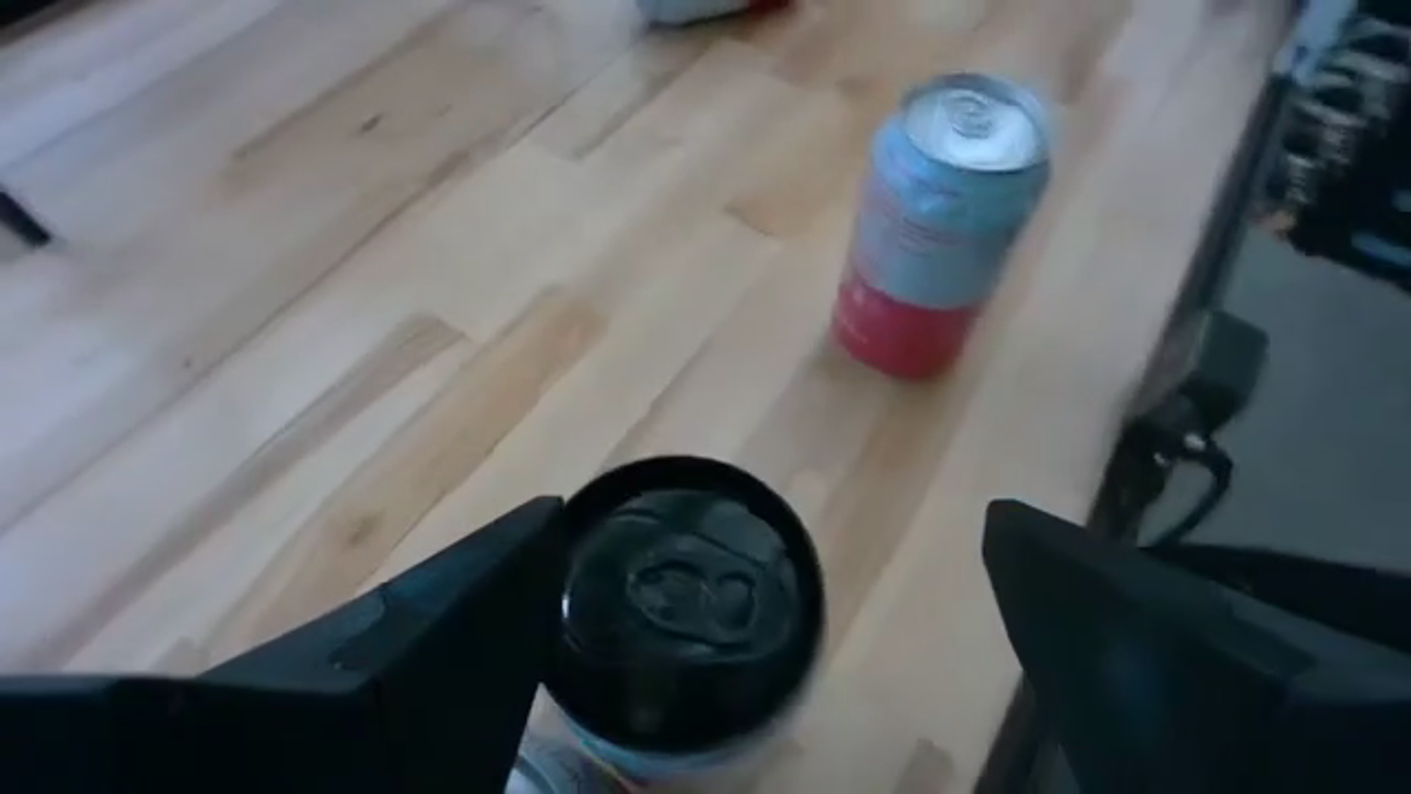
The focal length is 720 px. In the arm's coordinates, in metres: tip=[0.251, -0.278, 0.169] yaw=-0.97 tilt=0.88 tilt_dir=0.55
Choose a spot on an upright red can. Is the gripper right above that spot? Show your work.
Upright red can: pixel (938, 221)
Going straight down, the gripper lands at: (708, 701)
Gap right in the image: about 0.075 m
Gap up in the image: about 0.144 m
Image right, in the arm's axes = (cos(yaw), sin(yaw)) = (cos(-0.97), sin(-0.97)) = (0.565, -0.825)
Image up, in the arm's axes = (-sin(yaw), cos(yaw)) = (0.825, 0.565)
Move = gap right * image right + gap up * image up = 0.075 * (0.565, -0.825) + 0.144 * (0.825, 0.565) = (0.161, 0.019) m
Target = tip + move = (0.251, -0.278) + (0.161, 0.019) = (0.412, -0.259) m
Length of the move = sqrt(0.161^2 + 0.019^2) = 0.162 m
Lined up (within 0.02 m)? 0.162 >= 0.02, so no
